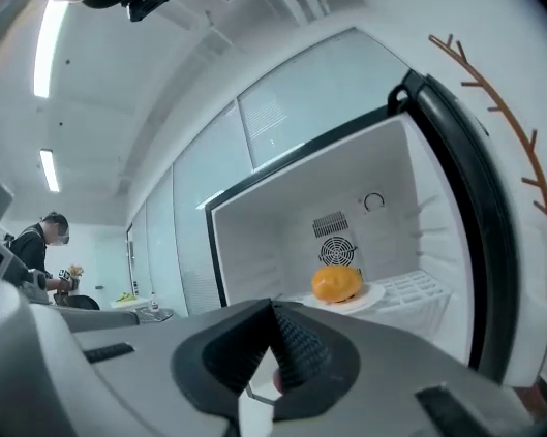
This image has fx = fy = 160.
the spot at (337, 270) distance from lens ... 9.5 in
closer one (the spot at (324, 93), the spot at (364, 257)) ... The spot at (364, 257)
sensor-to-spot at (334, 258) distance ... 14.5 in
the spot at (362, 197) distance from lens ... 13.8 in
